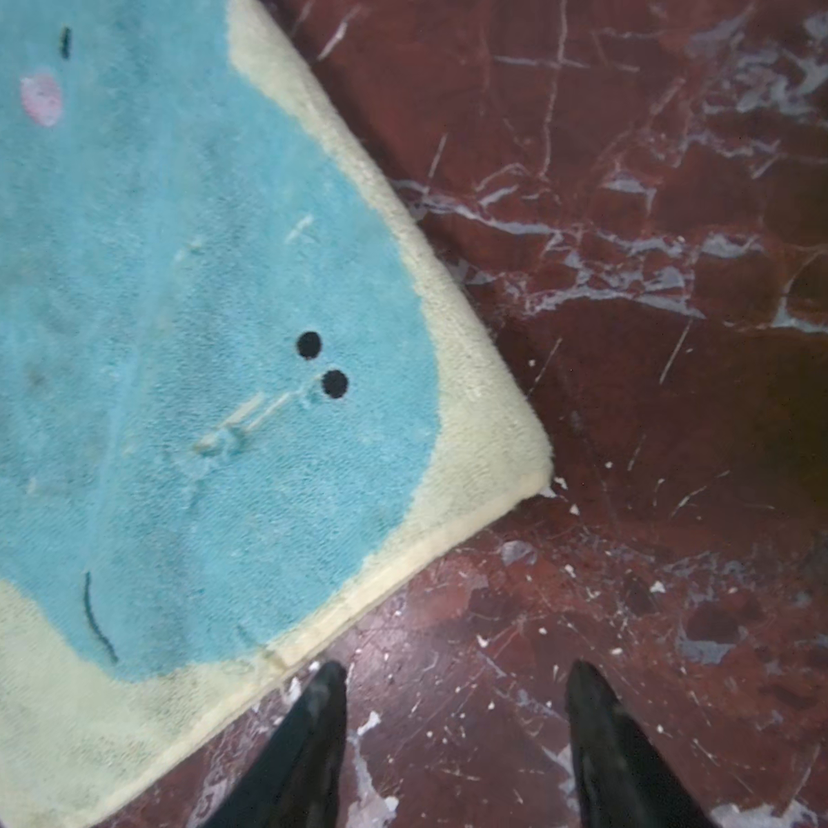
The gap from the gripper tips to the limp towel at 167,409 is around 12 cm.
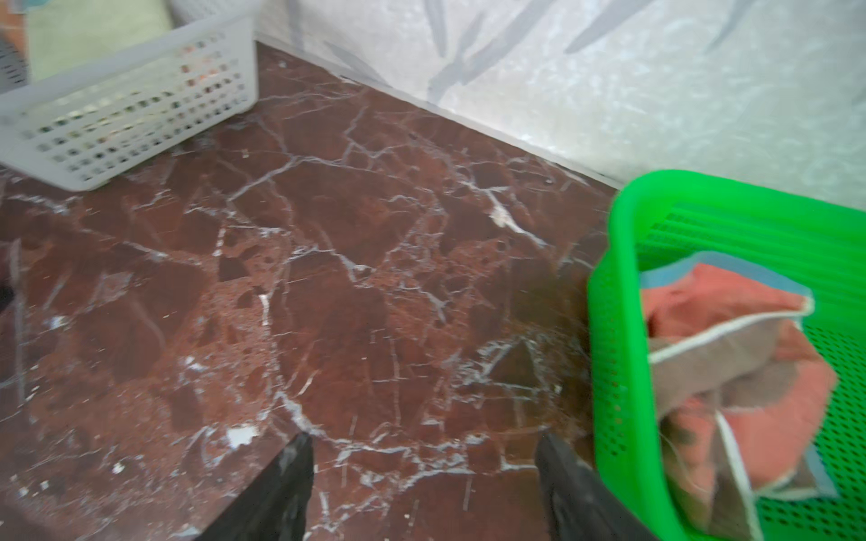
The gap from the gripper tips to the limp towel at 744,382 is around 29 cm.
